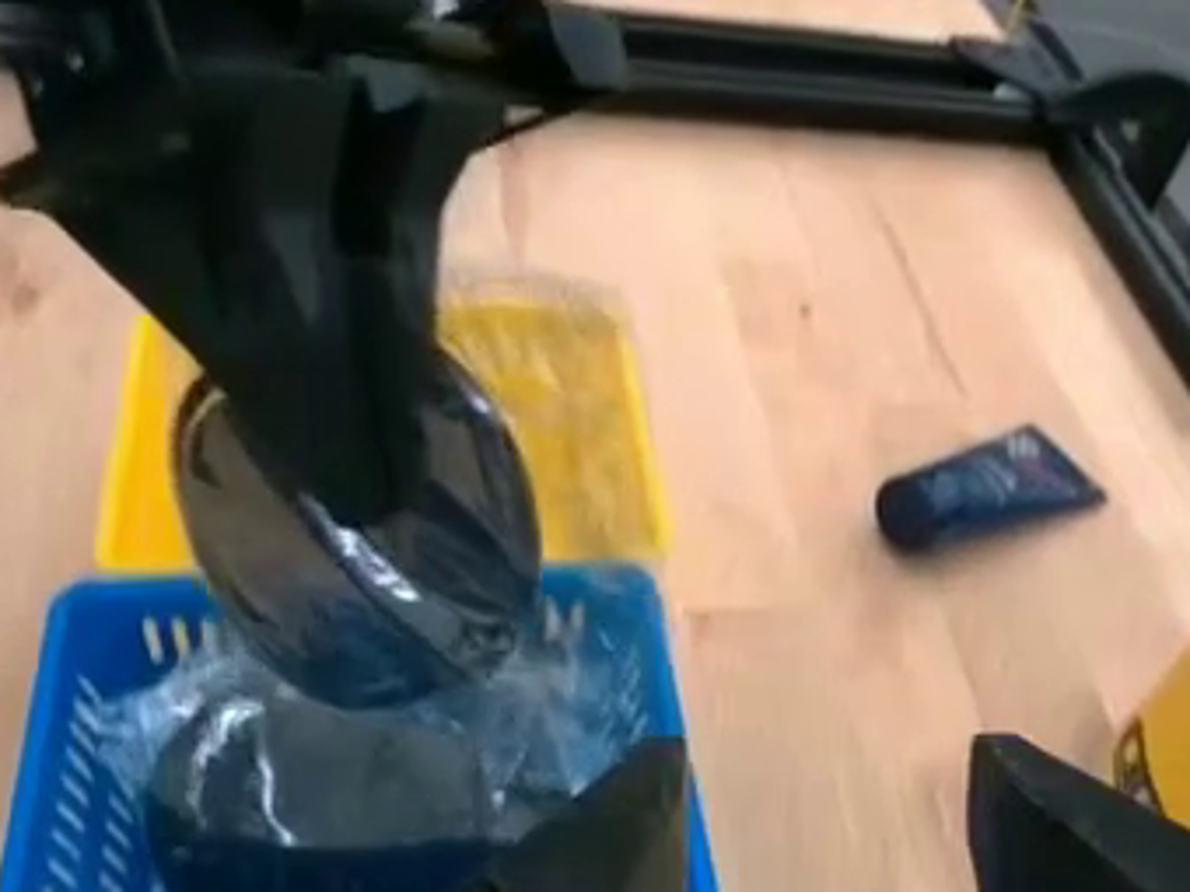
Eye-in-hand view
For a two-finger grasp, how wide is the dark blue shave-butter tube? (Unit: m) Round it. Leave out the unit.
0.03

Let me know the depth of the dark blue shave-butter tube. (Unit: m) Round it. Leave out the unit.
0.43

